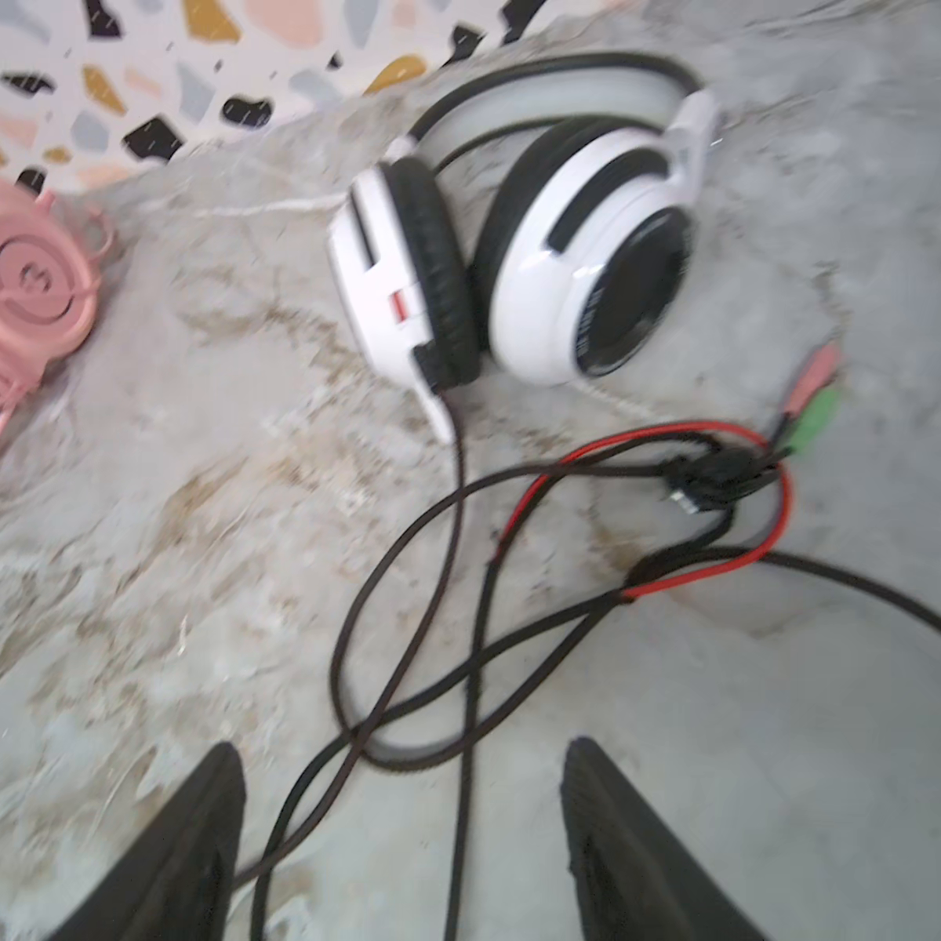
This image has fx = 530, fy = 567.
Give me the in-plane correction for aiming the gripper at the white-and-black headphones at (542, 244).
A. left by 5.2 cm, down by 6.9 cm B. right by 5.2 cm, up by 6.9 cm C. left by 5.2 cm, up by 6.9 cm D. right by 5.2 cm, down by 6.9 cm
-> B. right by 5.2 cm, up by 6.9 cm
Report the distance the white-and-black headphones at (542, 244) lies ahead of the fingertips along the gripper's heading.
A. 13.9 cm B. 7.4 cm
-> A. 13.9 cm
